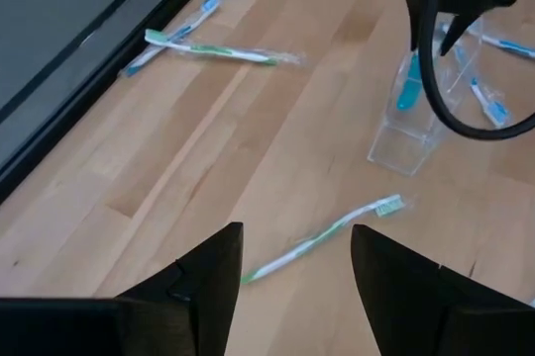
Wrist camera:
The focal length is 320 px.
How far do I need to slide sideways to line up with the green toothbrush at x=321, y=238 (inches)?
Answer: I'd say 1.7 in right.
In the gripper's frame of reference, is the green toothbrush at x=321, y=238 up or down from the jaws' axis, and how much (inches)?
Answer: You'd move 4.2 in down.
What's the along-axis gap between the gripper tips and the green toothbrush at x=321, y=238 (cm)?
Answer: About 18.5 cm, forward only.
